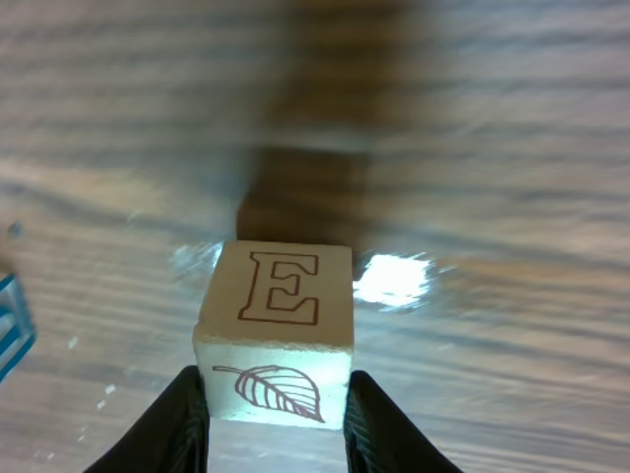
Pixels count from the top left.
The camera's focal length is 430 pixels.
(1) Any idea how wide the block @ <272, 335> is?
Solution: 30 millimetres
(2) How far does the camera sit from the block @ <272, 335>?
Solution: 81 millimetres
